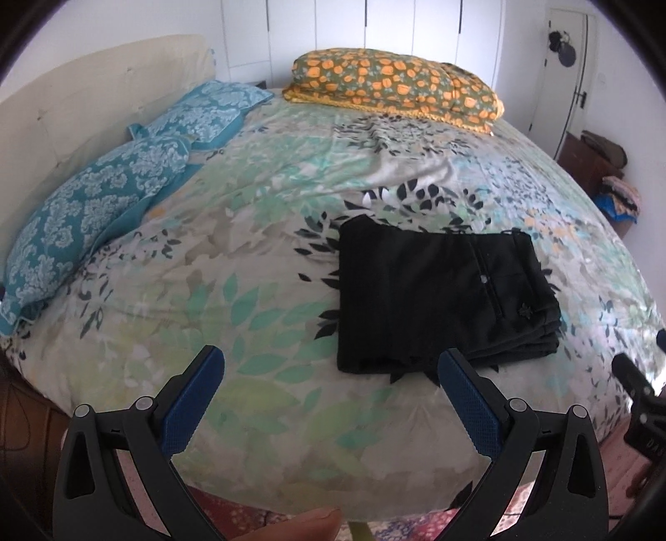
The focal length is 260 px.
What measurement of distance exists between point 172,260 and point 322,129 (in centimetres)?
67.4

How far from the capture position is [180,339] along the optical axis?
0.300 meters

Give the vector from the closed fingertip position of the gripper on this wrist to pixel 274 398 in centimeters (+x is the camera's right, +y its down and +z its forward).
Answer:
(-6.0, 9.9, 12.3)

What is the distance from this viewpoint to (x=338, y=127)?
811mm

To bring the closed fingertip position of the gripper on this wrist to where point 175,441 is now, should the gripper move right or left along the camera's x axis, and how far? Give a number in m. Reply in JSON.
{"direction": "left", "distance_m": 0.048}

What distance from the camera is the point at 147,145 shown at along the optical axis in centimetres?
55.2

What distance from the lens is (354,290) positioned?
1.016 feet

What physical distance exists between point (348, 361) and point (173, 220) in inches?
18.27

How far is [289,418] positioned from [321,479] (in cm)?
7.5

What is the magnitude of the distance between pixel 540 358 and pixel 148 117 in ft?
4.552

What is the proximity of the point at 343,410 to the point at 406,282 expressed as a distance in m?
0.173

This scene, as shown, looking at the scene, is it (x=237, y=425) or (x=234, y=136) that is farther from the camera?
(x=234, y=136)

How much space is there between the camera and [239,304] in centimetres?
34.0

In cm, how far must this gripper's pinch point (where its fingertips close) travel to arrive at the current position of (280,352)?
18.2

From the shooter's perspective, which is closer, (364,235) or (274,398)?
(274,398)

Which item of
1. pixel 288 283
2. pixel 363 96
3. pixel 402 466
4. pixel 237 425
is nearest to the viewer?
pixel 402 466

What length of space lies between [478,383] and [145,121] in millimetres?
1227

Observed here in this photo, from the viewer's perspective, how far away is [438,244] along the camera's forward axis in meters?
0.360

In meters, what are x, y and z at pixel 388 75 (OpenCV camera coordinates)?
(0.236, -0.800, 0.774)

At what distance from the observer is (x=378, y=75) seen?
780 millimetres

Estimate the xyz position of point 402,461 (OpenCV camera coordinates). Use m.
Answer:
(0.074, 0.188, 0.204)

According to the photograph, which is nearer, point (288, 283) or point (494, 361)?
point (494, 361)

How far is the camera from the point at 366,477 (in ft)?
0.640

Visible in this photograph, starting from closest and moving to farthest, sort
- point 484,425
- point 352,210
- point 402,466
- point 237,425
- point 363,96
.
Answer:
point 484,425 → point 402,466 → point 237,425 → point 352,210 → point 363,96

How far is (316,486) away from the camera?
0.620 ft

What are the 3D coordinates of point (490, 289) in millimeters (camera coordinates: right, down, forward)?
(210, 17, 291)

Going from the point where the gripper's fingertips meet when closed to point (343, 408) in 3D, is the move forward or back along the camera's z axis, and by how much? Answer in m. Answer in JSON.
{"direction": "forward", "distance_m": 0.117}
